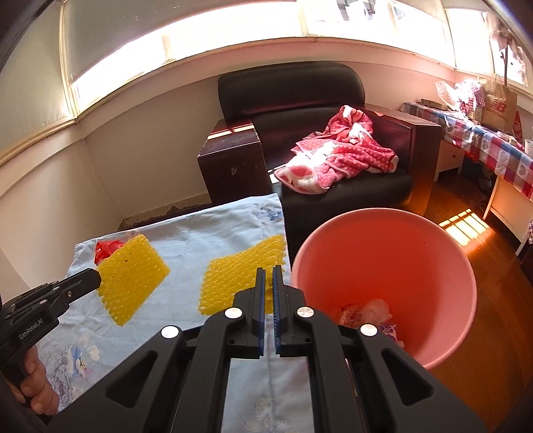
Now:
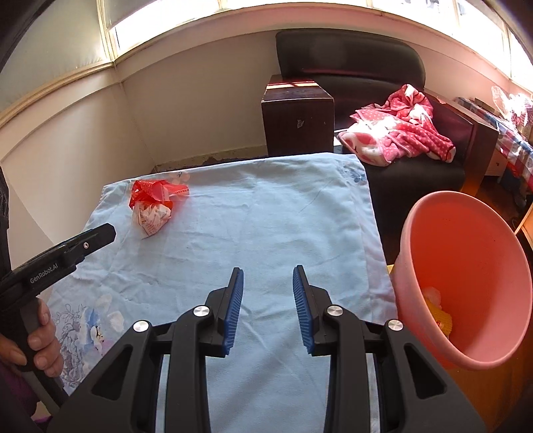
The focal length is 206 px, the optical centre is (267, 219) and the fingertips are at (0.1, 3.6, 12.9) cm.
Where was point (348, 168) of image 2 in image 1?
[265, 209]
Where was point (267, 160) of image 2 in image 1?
[197, 213]
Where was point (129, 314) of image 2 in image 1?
[102, 347]
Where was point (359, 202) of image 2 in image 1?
[273, 238]
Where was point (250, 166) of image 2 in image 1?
[184, 220]
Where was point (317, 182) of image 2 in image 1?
[235, 227]
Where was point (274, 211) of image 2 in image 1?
[201, 257]
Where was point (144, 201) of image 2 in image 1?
[106, 258]
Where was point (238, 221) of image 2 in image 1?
[175, 269]
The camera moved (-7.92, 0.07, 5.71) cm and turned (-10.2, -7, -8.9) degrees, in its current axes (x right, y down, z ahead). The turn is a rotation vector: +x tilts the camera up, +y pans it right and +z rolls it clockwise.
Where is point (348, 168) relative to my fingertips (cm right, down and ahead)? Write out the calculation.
Match in image 1: (265, 209)
Lens distortion: too large to triangulate
Depth by eye: about 30.1 cm
Right of the camera: about 12.9 cm
Down from the camera: about -8.1 cm
From the fingertips = (right, down, depth) - fingertips = (12.9, -8.1, 30.1) - (0.1, 3.6, 12.9) = (12.8, -11.7, 17.2) cm
Between the fingers? no
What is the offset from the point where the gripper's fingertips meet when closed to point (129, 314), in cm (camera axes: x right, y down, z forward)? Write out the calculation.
Match in image 1: (102, 347)
Lens distortion: too large to triangulate
Depth by eye: about 18.5 cm
Right of the camera: about -16.5 cm
Down from the camera: about 11.3 cm
From the fingertips = (right, down, depth) - fingertips = (-16.5, 11.3, 18.5) - (0.1, 3.6, 12.9) = (-16.6, 7.7, 5.6) cm
Between the fingers? no
